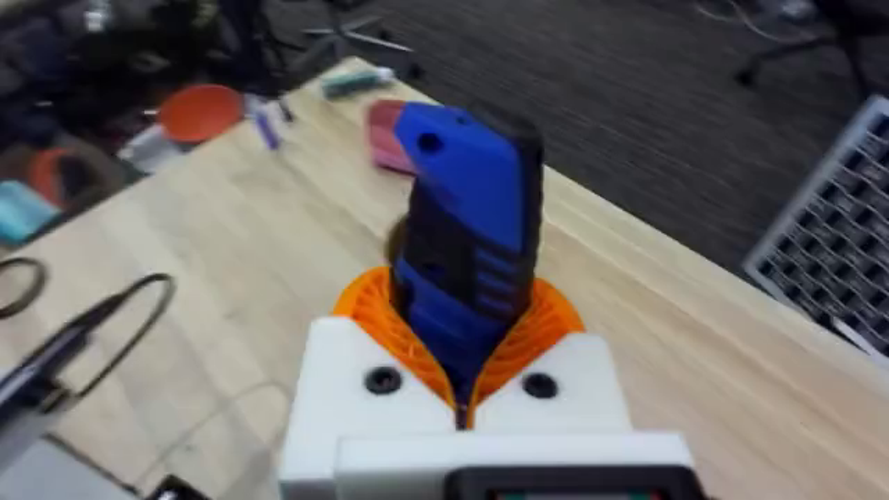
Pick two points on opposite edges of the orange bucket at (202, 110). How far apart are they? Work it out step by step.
Physical span: about 15.3 cm
Edge pixels: (163, 128), (240, 96)
Span in pixels = sqrt((240 - 163)^2 + (128 - 96)^2) = 83 px
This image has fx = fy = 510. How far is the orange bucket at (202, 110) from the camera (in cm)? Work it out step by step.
Depth = focal length * physical span / span in pixels = 510 * 15.3 / 83 = 94.0 cm
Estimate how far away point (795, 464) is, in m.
0.500
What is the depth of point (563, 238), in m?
0.699
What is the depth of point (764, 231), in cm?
171.7
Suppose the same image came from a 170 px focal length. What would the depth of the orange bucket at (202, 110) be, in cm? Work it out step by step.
Depth = focal length * physical span / span in pixels = 170 * 15.3 / 83 = 31.3 cm
